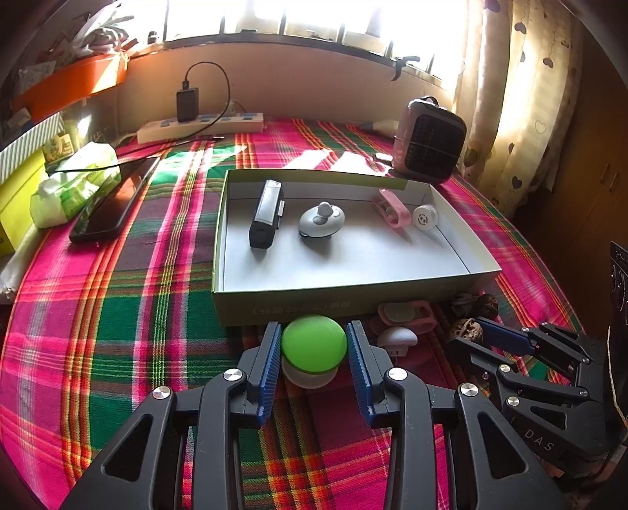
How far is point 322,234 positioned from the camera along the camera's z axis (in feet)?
0.637

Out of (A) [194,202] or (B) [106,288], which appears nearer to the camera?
(B) [106,288]

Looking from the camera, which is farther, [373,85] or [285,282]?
[373,85]

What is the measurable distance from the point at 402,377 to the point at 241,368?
0.191ft

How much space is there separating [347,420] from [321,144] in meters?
0.409

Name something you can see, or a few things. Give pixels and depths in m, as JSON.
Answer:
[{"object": "box", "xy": [458, 230], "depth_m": 0.230}, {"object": "green ball", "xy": [314, 342], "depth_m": 0.112}]

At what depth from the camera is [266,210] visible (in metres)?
0.182

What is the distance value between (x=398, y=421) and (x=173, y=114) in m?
0.637

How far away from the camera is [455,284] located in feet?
0.544

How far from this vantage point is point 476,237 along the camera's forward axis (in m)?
0.206

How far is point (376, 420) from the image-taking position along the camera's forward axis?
6.3cm

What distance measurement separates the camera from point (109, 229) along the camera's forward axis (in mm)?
168

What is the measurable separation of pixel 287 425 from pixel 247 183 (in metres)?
0.206

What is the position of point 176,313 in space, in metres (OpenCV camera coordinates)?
(-0.092, 0.031, 0.141)

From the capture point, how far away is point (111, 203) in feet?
0.651

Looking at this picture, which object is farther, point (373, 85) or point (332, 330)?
point (373, 85)

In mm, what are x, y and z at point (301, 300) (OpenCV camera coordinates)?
(-7, 19, 133)

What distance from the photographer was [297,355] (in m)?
0.105
